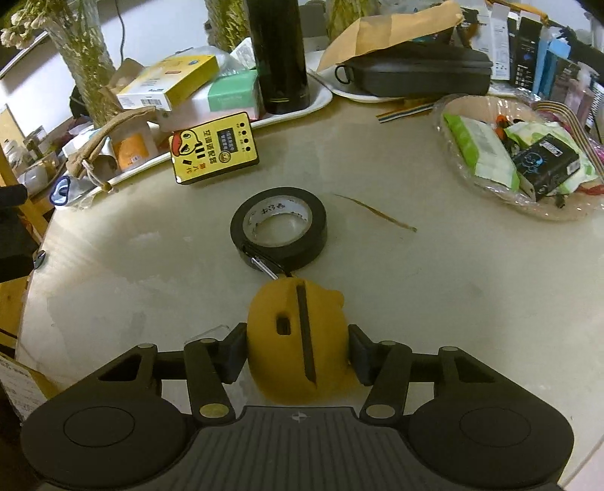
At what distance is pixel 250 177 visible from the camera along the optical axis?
271 millimetres

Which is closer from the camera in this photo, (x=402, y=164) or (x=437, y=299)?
(x=437, y=299)

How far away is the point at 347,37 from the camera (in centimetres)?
27.1

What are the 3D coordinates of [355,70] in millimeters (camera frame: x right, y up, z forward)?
(72, 248, 298)

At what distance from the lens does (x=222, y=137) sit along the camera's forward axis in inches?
9.90

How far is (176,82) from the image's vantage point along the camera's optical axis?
0.26 meters

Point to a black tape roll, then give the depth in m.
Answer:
(278, 227), 0.227 m

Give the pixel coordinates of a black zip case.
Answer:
[419,72]

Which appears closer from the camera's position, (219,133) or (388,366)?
(388,366)

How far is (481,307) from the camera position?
0.16 meters

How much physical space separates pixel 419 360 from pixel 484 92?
1.317 ft

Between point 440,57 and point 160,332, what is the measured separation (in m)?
0.42

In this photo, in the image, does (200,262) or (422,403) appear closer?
(422,403)

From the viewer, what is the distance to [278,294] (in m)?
0.13

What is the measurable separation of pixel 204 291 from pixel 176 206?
113 millimetres

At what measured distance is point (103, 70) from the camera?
1.009 feet

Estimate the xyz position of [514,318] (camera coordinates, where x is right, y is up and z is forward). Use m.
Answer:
(0.152, -0.039, 0.154)

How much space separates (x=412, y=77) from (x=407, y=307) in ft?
0.92

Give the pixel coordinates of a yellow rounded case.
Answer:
(298,340)

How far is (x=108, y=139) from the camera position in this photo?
25.4cm
